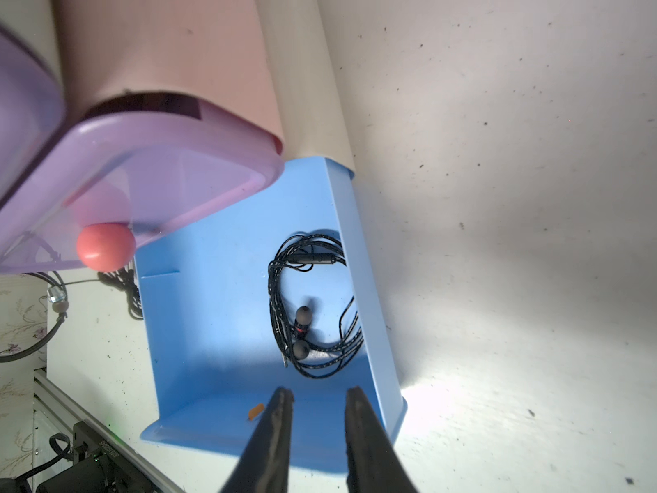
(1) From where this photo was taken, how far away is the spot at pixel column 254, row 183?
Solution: It's roughly 11.3 centimeters from the lens.
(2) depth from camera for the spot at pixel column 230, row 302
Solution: Around 24.0 centimeters.
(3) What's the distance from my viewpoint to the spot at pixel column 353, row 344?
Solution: Its depth is about 18.5 centimeters.
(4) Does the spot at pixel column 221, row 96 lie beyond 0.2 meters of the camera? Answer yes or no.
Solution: no
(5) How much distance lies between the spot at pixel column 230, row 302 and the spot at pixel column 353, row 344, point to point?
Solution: Roughly 11.8 centimeters.
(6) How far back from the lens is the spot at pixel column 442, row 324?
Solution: Maybe 16.7 centimeters.
